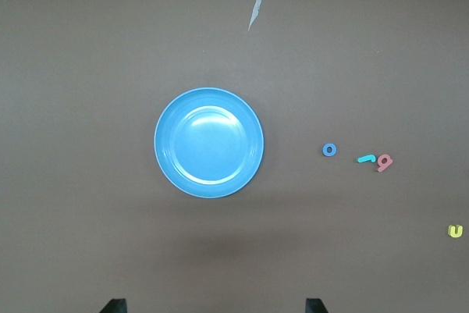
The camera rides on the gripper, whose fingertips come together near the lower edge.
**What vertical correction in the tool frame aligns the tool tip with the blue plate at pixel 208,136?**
up: 0.126 m

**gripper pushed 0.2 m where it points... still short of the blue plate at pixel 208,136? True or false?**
true

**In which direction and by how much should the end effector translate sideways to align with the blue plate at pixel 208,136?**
left: 0.042 m

